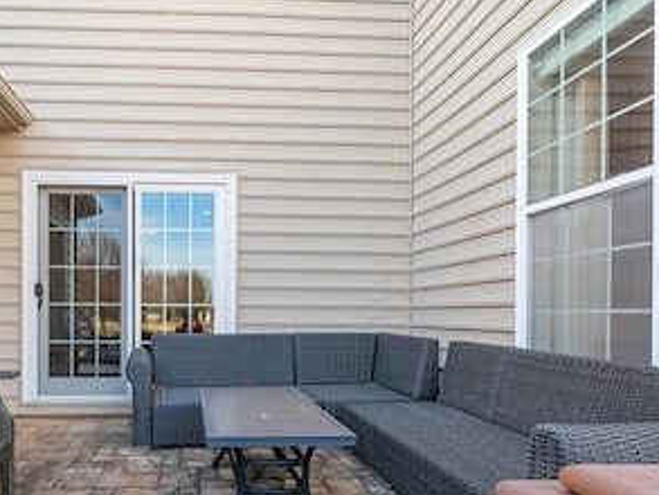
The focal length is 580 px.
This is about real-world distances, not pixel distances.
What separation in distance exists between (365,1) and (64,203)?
300cm

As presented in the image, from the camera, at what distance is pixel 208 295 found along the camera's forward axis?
15.6 feet

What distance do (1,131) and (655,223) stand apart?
442 centimetres

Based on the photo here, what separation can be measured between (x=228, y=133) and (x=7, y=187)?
6.07 ft

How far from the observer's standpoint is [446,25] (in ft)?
15.3

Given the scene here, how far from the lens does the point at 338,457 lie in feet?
12.2

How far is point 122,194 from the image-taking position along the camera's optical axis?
15.5ft

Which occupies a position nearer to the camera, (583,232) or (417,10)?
(583,232)

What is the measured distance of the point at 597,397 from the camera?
2.50 m

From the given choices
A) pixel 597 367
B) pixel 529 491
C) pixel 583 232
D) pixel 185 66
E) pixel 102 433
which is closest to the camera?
pixel 529 491

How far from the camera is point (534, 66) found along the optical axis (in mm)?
3583

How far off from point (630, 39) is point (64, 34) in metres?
3.91

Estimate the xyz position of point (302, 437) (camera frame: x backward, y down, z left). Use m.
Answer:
(-2.22, 0.75, 0.12)

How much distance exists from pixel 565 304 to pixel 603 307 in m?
0.27

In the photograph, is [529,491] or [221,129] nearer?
[529,491]

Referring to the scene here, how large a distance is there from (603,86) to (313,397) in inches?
93.4

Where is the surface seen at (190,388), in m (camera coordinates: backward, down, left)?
(-4.18, 1.06, 1.07)

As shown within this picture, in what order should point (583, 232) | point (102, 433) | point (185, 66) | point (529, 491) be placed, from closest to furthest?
point (529, 491) < point (583, 232) < point (102, 433) < point (185, 66)

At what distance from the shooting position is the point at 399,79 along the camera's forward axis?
5255 millimetres

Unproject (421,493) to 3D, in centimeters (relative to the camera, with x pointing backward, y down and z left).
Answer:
(-257, 110, -39)

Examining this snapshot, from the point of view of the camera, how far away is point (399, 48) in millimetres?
5280

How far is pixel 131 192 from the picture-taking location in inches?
183

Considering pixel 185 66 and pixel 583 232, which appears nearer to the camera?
pixel 583 232
